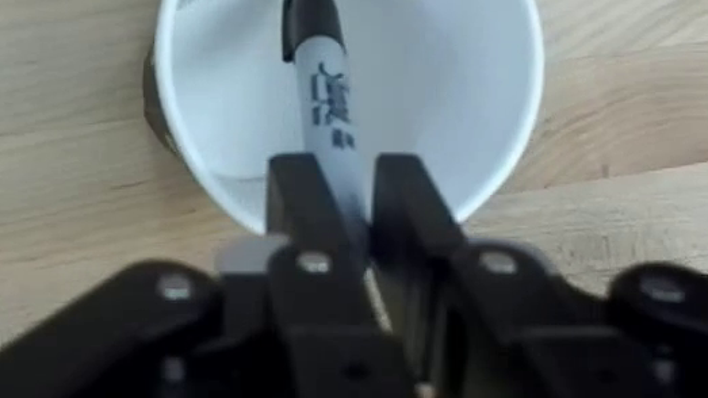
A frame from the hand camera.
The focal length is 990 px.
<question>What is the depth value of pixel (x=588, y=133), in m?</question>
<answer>0.361 m</answer>
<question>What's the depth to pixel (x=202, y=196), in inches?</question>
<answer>12.3 in</answer>
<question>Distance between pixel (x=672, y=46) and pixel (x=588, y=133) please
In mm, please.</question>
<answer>45 mm</answer>
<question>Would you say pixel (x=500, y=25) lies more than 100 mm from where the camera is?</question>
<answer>Yes</answer>
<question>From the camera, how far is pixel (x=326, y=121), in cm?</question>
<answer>19.1 cm</answer>
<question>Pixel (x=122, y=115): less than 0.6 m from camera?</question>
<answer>Yes</answer>
